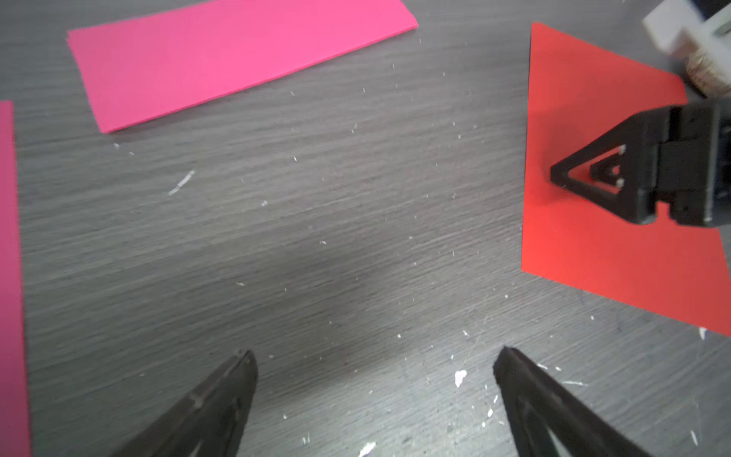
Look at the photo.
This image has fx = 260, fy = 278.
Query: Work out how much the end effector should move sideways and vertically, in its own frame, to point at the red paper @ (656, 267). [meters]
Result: Right: 0.259 m, down: 0.052 m.
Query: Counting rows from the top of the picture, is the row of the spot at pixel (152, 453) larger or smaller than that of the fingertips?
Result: Larger.
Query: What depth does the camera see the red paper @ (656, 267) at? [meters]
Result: About 0.231 m.
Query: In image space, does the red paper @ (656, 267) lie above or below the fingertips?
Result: Above.
